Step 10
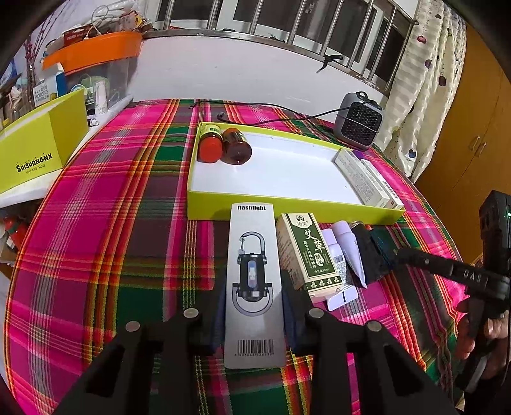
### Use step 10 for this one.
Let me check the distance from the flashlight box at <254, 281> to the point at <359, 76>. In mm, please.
930 millimeters

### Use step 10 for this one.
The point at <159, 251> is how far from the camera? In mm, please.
146 millimeters

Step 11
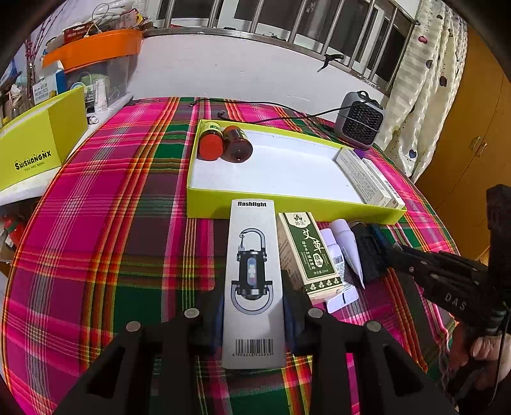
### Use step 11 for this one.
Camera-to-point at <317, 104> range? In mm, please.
654 millimeters

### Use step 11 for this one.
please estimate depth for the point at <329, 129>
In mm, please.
457 millimeters

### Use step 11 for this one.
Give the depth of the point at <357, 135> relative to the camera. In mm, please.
396 millimeters

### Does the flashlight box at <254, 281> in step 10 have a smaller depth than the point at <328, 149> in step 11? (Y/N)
Y

